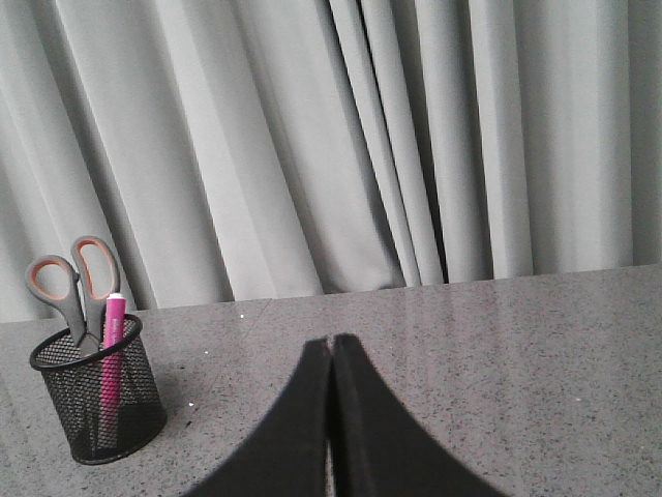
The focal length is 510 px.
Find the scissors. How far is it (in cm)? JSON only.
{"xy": [86, 337], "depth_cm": 46.7}
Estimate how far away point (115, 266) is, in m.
0.508
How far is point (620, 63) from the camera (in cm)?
57.6
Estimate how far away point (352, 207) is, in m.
0.692
